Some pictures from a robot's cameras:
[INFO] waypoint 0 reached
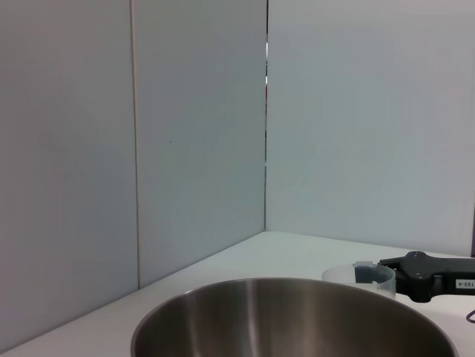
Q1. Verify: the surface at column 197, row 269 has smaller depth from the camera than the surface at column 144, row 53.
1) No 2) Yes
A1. 1

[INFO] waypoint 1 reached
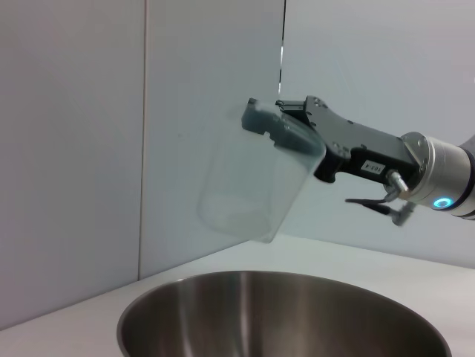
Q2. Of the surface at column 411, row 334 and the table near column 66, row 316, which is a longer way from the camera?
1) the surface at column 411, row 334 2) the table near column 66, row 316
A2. 2

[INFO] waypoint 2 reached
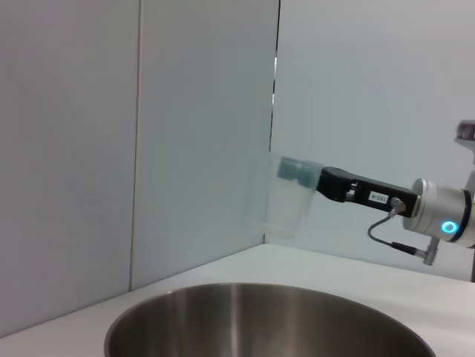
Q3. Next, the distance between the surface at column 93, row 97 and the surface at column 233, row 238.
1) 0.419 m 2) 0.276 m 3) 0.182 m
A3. 1

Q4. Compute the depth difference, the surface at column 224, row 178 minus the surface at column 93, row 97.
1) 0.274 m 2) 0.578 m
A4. 1

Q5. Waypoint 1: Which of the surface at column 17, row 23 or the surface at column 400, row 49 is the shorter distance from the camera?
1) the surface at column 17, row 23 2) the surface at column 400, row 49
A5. 1

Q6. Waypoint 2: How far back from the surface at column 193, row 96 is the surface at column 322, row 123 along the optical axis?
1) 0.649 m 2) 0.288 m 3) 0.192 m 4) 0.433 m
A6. 3

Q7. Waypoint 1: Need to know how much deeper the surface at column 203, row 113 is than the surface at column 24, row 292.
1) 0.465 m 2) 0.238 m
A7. 2

